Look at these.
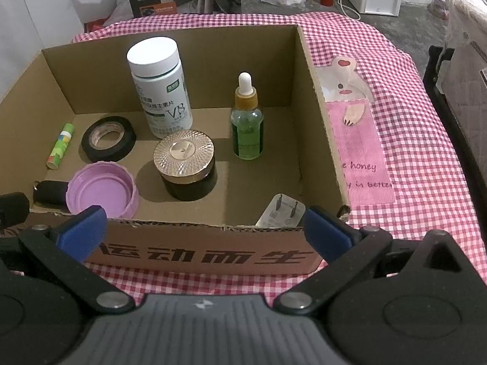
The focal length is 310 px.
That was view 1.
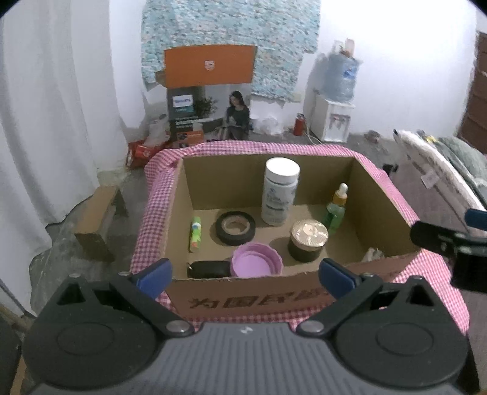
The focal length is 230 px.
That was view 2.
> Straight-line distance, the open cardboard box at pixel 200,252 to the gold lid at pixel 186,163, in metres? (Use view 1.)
About 0.107 metres.
